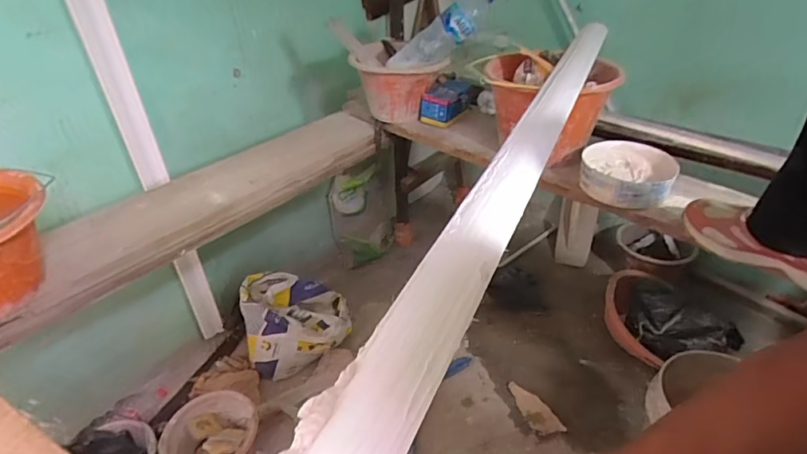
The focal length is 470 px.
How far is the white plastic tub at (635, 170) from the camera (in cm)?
96.3
